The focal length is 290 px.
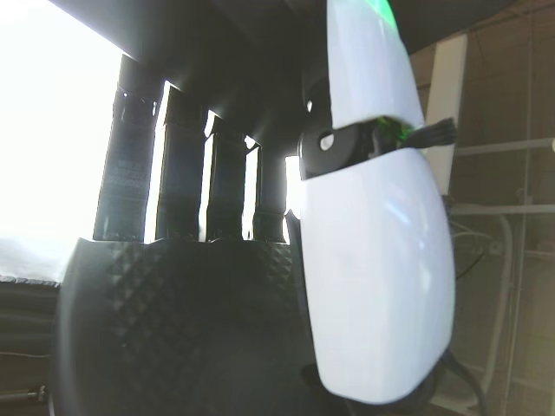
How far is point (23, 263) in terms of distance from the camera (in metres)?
0.344

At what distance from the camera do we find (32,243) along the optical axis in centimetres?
34.3

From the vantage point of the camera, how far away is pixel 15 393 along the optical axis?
43.4 cm

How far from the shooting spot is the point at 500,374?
1817 mm

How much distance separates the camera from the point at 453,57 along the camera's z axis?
2.076m

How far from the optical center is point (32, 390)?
45.0 centimetres

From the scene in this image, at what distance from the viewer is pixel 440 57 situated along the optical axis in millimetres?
2113

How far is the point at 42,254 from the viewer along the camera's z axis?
1.157ft
